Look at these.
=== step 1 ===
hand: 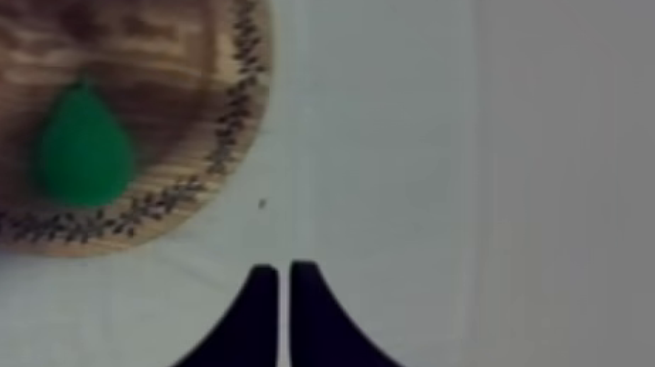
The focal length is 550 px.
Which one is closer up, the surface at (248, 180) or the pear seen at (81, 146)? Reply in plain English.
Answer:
It looks like the pear seen at (81, 146) is nearer.
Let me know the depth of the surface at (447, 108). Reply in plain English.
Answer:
The surface at (447, 108) sits about 51.8 centimetres away.
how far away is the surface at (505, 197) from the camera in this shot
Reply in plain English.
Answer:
Roughly 53.9 centimetres.
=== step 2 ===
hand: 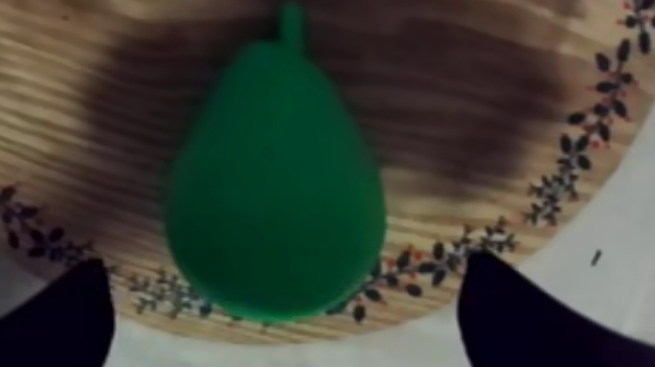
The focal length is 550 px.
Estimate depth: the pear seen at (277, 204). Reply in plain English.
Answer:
Estimated at 13.8 centimetres.
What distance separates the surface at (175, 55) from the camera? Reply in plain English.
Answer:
Around 16.8 centimetres.
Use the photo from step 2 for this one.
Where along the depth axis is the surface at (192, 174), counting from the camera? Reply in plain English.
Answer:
It's 14.3 centimetres away.
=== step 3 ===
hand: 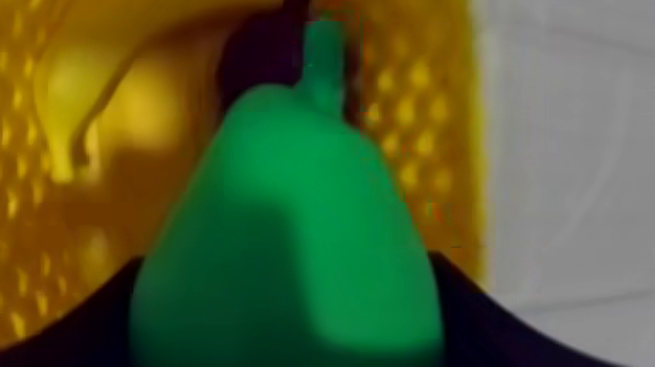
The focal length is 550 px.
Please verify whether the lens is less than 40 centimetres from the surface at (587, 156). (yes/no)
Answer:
Yes
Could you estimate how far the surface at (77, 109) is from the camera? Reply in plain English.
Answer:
I'd say 20.4 centimetres.
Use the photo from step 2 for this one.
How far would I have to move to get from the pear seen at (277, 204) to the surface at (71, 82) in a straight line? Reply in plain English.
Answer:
~8.6 centimetres
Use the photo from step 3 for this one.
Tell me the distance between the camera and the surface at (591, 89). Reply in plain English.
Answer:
Its depth is about 32.1 centimetres.
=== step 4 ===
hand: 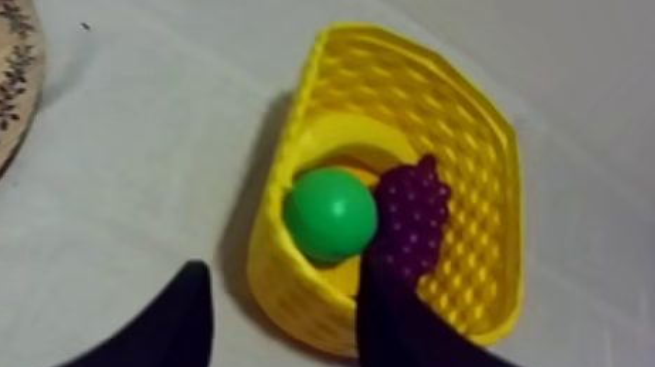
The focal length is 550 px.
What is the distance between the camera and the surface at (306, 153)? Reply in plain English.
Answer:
Roughly 38.3 centimetres from the viewpoint.
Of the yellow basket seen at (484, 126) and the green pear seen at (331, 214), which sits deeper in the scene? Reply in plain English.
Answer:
Farther: the yellow basket
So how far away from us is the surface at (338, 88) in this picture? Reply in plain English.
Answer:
Looks like 41.6 centimetres.
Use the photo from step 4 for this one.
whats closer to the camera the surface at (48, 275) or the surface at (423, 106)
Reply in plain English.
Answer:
It's the surface at (48, 275).
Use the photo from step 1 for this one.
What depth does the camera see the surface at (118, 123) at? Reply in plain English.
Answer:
Around 33.3 centimetres.
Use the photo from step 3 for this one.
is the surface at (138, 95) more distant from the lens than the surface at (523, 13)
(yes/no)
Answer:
No
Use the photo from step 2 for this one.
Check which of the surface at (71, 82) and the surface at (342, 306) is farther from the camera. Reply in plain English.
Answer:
The surface at (342, 306) is further.
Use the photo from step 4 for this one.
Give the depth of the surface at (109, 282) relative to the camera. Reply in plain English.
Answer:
Maybe 31.6 centimetres.
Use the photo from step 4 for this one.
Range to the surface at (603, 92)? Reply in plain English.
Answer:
Maybe 59.5 centimetres.
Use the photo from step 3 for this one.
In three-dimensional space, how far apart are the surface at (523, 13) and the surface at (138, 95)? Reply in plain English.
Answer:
~22.2 centimetres
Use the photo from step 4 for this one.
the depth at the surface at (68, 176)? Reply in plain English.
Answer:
The depth is 33.4 centimetres.
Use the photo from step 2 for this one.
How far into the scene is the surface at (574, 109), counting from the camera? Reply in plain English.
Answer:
It's about 18.0 centimetres away.
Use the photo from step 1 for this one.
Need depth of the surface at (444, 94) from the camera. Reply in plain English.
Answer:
Maybe 51.4 centimetres.
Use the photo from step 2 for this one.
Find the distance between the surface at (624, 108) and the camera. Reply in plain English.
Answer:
The surface at (624, 108) sits about 18.0 centimetres away.
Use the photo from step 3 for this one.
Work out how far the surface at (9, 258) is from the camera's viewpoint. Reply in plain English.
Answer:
It's 16.6 centimetres away.
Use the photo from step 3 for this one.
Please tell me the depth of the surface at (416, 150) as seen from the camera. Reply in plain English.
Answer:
The camera is 22.6 centimetres from the surface at (416, 150).
